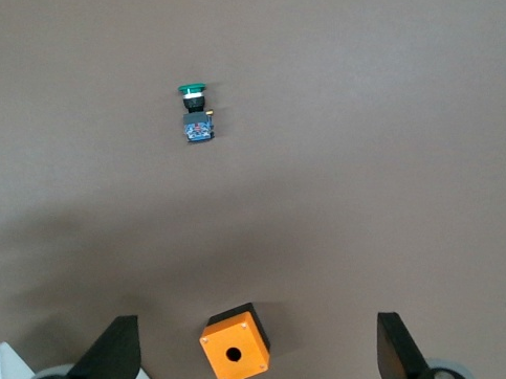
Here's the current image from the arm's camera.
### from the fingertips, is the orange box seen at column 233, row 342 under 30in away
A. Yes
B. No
A

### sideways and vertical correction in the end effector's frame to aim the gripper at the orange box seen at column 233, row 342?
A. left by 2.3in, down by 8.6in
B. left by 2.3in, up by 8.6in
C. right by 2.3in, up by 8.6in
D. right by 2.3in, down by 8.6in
A

